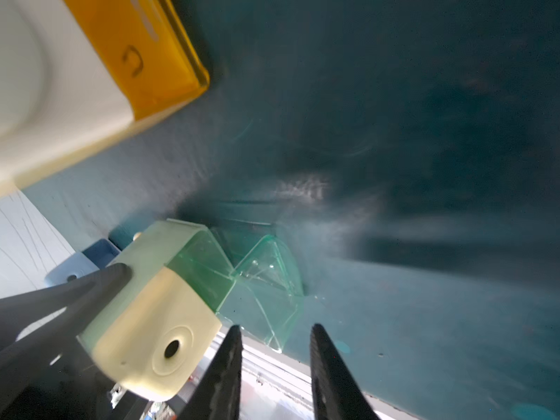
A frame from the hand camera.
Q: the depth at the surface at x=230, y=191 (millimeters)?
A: 126
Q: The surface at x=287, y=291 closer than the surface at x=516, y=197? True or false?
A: false
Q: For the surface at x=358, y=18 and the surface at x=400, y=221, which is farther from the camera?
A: surface at x=400, y=221
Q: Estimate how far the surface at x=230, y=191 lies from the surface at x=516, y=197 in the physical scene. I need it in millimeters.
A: 108
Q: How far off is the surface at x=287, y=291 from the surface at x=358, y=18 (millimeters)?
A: 129
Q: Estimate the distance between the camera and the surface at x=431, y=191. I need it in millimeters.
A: 76
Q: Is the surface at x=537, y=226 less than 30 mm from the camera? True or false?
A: false
